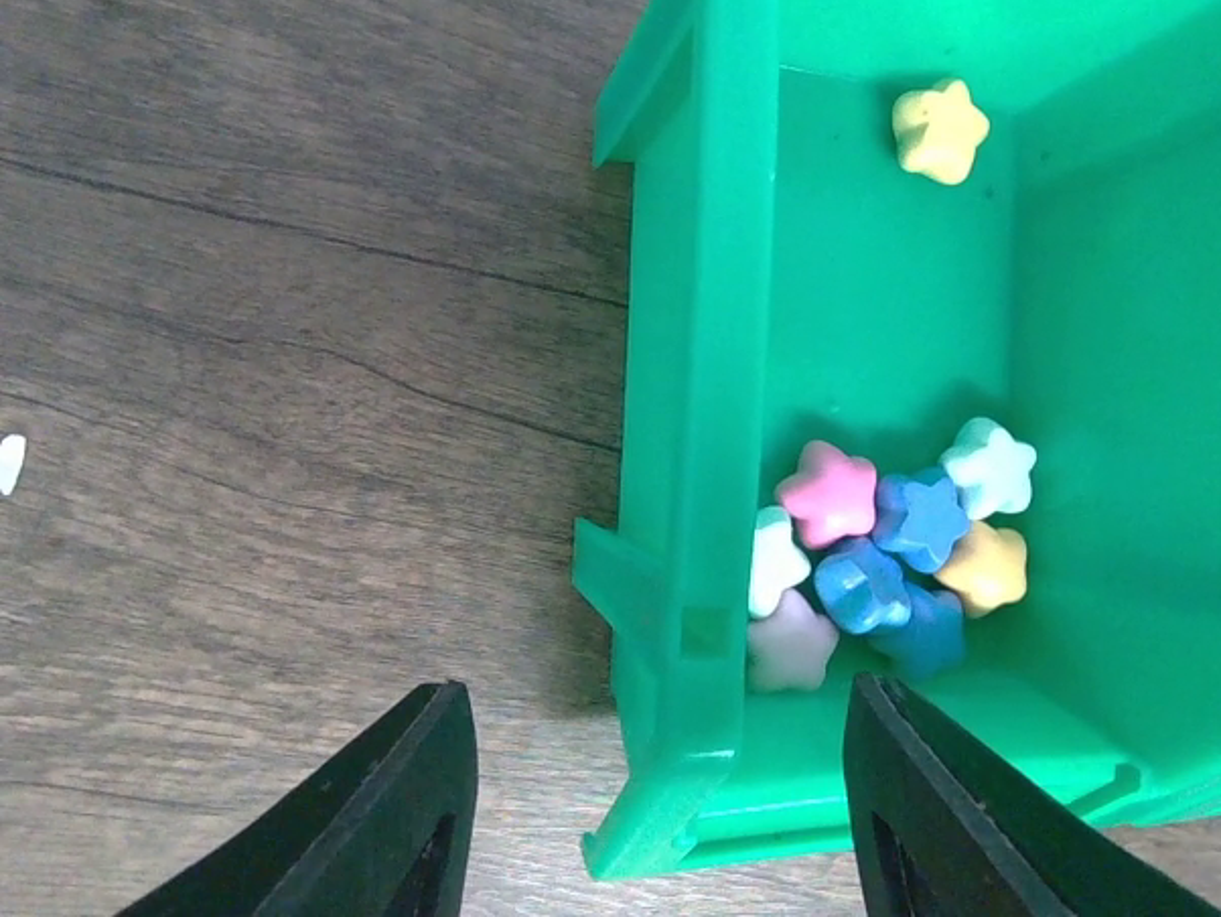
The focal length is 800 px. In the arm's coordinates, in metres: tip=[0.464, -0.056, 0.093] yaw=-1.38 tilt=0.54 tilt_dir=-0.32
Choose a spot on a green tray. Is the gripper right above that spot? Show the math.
Green tray: at (1092, 297)
Where the gripper would land: (655, 718)
Error right in the image: about 0.116 m
Error up in the image: about 0.068 m
Image right, in the arm's axes = (cos(yaw), sin(yaw)) = (cos(-1.38), sin(-1.38)) = (0.190, -0.982)
Image up, in the arm's axes = (-sin(yaw), cos(yaw)) = (0.982, 0.190)
Move = error right * image right + error up * image up = 0.116 * (0.190, -0.982) + 0.068 * (0.982, 0.190) = (0.089, -0.101) m
Goal = tip + move = (0.464, -0.056) + (0.089, -0.101) = (0.553, -0.157) m
Distance to move = sqrt(0.089^2 + (-0.101)^2) = 0.135 m
Lined up (within 0.02 m)? 0.135 >= 0.02, so no
